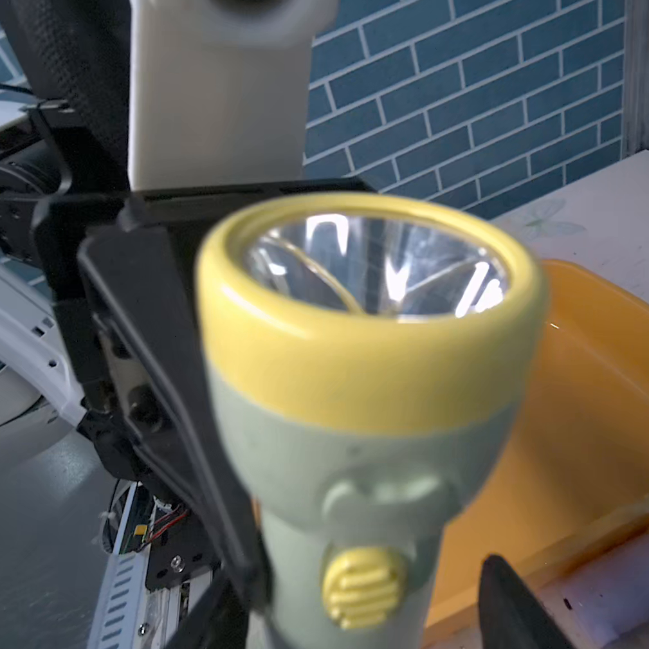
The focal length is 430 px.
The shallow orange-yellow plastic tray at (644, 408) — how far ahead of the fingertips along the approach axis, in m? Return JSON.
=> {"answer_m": 0.242}
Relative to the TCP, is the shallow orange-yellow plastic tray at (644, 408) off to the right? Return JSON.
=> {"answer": true}
